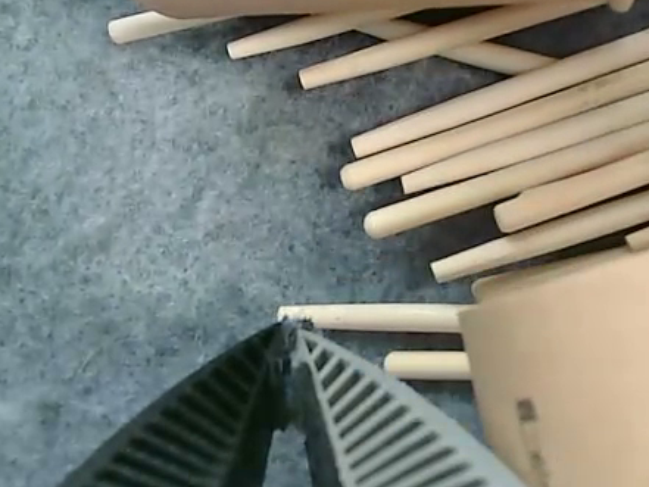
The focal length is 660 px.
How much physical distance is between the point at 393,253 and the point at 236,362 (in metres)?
0.04

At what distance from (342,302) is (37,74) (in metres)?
0.10

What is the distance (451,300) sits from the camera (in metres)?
0.14

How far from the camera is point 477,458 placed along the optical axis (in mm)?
90

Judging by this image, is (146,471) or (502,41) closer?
(146,471)

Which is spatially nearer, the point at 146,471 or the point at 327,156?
the point at 146,471

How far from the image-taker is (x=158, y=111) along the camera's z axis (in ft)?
0.52

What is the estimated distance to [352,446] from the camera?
0.313 feet

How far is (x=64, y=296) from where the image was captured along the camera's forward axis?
0.16 meters

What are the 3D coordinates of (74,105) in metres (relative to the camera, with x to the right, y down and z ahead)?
(-0.061, -0.034, 0.163)

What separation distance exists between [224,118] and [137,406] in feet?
0.22

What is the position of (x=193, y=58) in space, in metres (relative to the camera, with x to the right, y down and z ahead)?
(-0.031, -0.044, 0.157)

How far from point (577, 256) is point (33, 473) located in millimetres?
129

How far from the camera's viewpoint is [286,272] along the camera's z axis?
14.5 cm

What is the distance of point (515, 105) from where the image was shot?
13.6cm

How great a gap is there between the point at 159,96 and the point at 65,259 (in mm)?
45

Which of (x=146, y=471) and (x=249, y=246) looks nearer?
(x=146, y=471)

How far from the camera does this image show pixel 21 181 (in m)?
0.16

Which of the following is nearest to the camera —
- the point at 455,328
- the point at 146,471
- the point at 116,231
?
the point at 146,471

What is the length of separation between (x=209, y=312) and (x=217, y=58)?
0.195 ft

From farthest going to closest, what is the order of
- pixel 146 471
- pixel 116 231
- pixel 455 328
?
pixel 116 231 > pixel 455 328 > pixel 146 471

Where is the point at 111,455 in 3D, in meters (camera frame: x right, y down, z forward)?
(-0.030, 0.029, 0.093)

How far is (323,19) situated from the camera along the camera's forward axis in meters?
0.15
